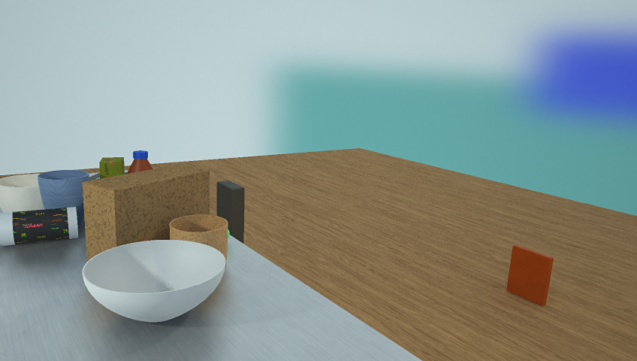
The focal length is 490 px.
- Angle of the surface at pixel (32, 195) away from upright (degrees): 2
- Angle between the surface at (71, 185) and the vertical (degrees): 3
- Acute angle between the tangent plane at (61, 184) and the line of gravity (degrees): 2
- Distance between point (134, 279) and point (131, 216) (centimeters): 10.6
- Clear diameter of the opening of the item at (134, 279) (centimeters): 17.9
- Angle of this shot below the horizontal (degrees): 13
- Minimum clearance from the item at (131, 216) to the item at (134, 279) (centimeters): 3.8
